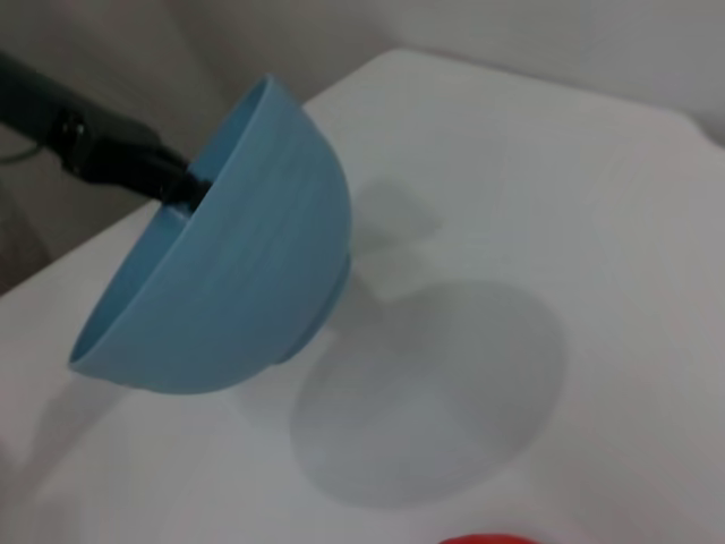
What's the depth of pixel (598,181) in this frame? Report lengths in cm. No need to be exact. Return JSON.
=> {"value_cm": 43}
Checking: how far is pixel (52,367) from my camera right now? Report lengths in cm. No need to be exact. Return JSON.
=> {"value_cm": 50}
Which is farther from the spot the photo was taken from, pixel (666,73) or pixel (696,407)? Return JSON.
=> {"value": "pixel (666,73)"}
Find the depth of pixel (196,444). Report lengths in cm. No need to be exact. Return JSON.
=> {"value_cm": 39}
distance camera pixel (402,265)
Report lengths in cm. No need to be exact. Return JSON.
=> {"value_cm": 44}
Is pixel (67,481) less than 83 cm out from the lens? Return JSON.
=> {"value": true}
